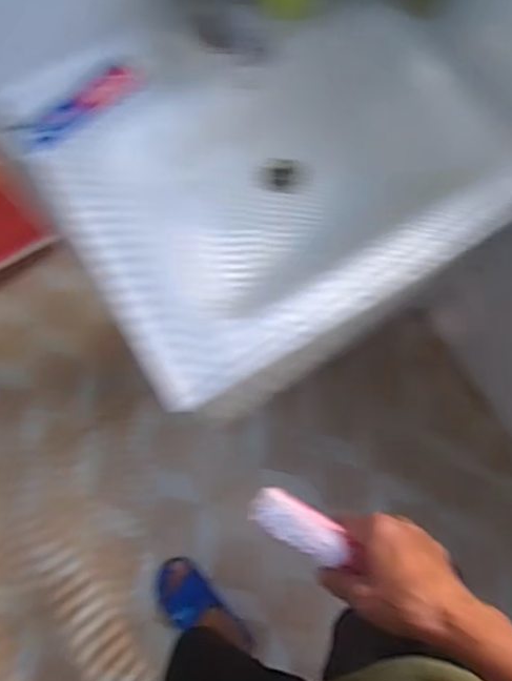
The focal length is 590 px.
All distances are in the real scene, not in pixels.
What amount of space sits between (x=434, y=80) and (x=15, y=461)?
116.5 cm

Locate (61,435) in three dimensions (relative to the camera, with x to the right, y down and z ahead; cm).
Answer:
(-43.3, 20.8, 137.3)

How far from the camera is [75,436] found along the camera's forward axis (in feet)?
4.504

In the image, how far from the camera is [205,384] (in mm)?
658

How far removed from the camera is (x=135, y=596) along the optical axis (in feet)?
4.342

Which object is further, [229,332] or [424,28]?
[424,28]

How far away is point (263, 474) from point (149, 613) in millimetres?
365

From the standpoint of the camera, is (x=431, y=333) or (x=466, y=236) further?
(x=431, y=333)

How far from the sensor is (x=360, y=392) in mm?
1438

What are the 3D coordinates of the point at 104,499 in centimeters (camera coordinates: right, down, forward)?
(-33.0, 34.4, 135.6)

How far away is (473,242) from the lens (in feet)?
2.208

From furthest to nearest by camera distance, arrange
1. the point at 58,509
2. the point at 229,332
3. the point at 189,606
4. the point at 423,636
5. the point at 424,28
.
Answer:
the point at 58,509, the point at 189,606, the point at 424,28, the point at 229,332, the point at 423,636

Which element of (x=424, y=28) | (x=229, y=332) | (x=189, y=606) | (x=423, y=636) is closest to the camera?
(x=423, y=636)

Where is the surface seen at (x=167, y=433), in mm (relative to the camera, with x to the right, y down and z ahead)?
(-197, 204, 1368)

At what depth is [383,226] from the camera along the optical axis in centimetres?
90.6

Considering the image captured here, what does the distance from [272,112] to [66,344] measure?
78.3 cm

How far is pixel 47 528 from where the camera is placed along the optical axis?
1355 millimetres

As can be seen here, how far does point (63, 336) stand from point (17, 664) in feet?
2.197

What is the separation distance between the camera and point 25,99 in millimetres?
734

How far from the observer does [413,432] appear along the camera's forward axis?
1.410 meters

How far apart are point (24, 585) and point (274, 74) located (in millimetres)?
1149

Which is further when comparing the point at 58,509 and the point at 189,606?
the point at 58,509

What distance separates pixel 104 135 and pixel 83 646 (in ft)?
3.472
